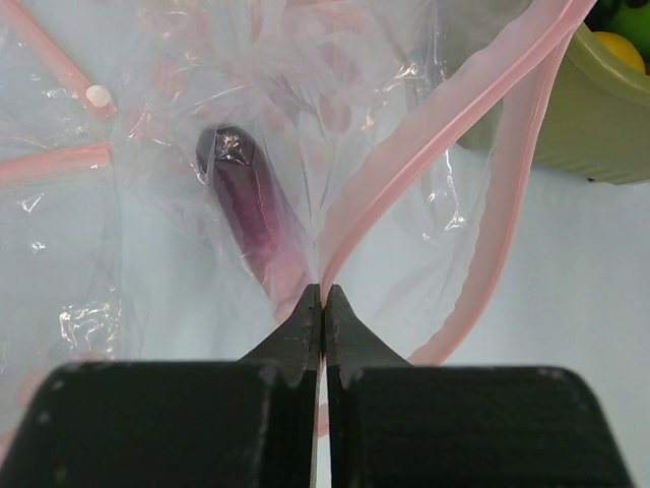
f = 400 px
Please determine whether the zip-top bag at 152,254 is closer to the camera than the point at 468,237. Yes.
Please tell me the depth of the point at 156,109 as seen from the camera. 31.0 cm.
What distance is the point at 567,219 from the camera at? 36.9 cm.
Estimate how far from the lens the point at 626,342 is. 37.1 cm.
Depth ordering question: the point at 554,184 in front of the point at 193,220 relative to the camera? No.
